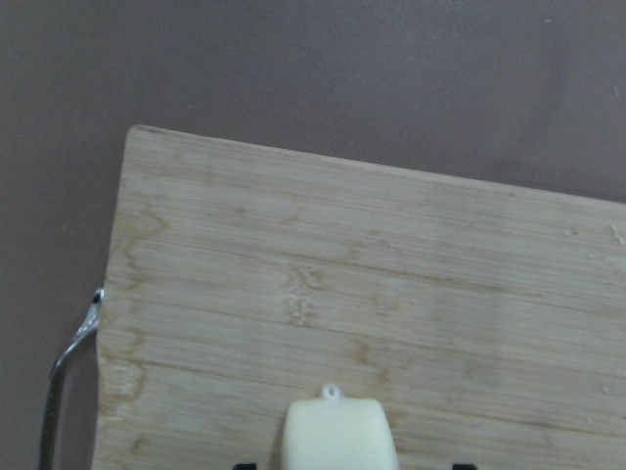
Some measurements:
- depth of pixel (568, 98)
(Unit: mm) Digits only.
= 185
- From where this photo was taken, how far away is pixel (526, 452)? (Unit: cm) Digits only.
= 16.8
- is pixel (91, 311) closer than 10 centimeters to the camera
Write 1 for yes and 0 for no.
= 0
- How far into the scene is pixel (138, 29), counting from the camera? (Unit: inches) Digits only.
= 7.2
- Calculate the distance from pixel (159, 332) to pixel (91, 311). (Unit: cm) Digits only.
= 2.9
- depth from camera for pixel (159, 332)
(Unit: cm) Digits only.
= 16.5
